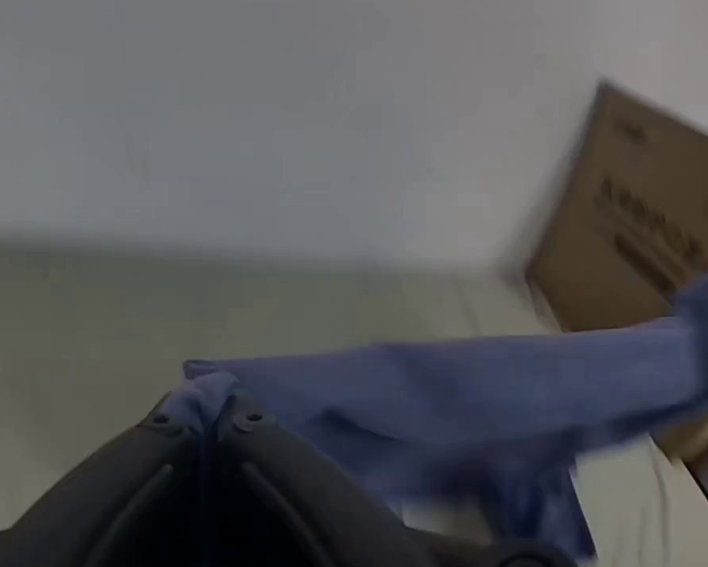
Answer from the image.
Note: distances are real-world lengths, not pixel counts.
The direct distance between the spot at column 443, row 157 and the spot at column 455, row 288 works out to 10.6 inches.
Measured from the camera, the closer of the spot at column 577, row 310 and the spot at column 276, row 159 is the spot at column 276, row 159.
From the look of it, the spot at column 455, row 288 is 37.6 inches from the camera.
The distance of the spot at column 577, row 310 from the spot at column 130, row 115 is about 38.6 inches.
